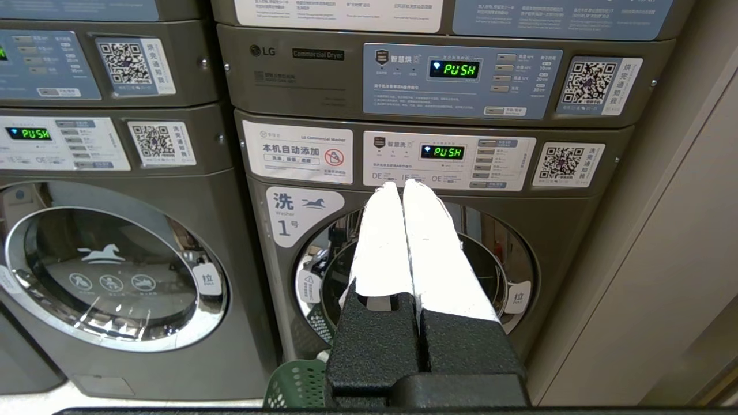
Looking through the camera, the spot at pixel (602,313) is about 85.8 cm away.
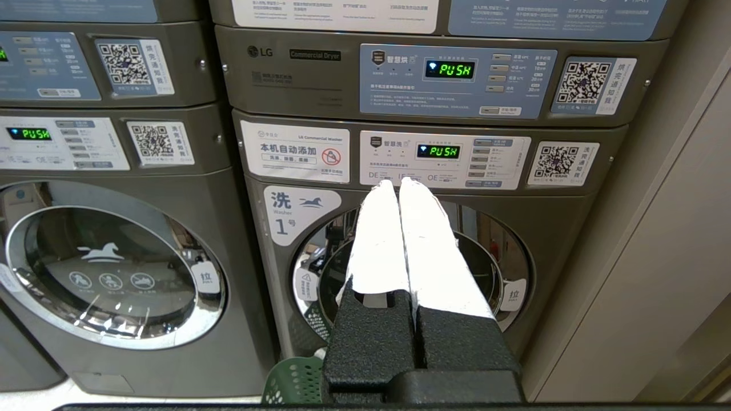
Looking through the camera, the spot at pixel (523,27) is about 50.6 cm away.
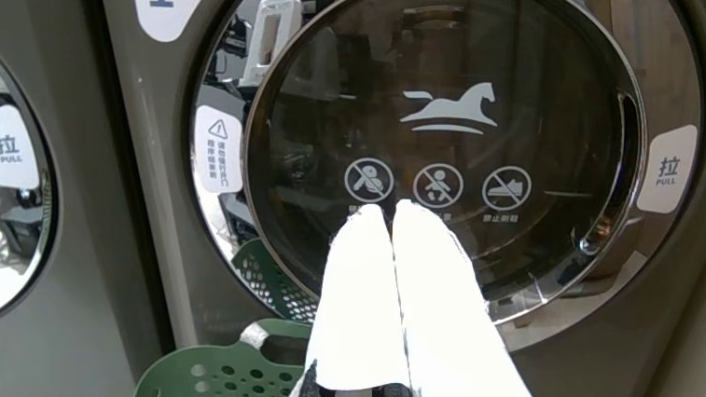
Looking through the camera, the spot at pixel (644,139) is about 63.2 cm away.
